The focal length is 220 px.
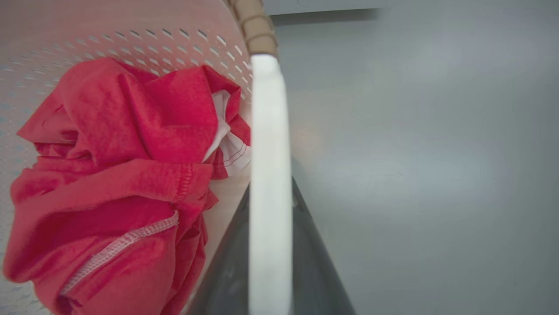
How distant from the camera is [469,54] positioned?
302 millimetres

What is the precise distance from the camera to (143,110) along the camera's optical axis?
5.42 inches

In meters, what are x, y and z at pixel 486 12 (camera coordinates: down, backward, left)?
(-0.240, -0.299, -0.307)

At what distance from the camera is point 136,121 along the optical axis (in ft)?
0.453

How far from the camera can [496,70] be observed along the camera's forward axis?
290mm

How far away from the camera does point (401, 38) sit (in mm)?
327

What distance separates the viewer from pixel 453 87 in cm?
29.9

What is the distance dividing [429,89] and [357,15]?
0.544 feet

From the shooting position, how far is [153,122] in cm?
13.9

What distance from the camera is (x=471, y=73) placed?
29.7 centimetres

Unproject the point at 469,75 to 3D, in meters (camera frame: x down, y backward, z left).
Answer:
(-0.140, -0.298, -0.271)

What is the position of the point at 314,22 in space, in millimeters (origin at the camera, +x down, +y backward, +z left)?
(-246, -347, -57)

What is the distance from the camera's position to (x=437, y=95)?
11.78 inches
